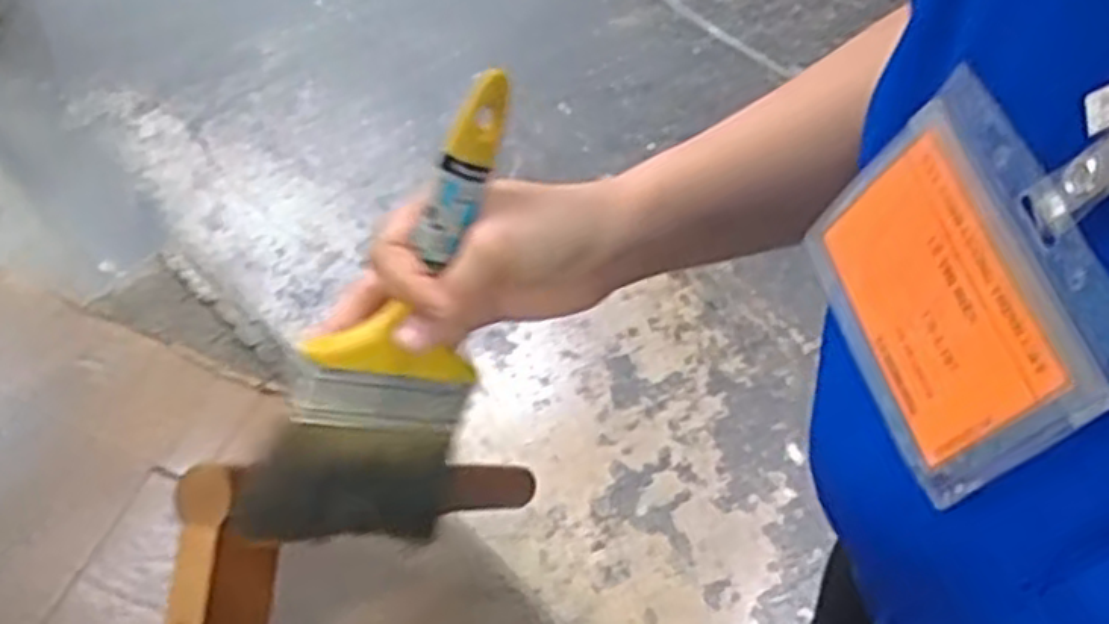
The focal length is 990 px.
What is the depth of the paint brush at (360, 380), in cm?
46.8
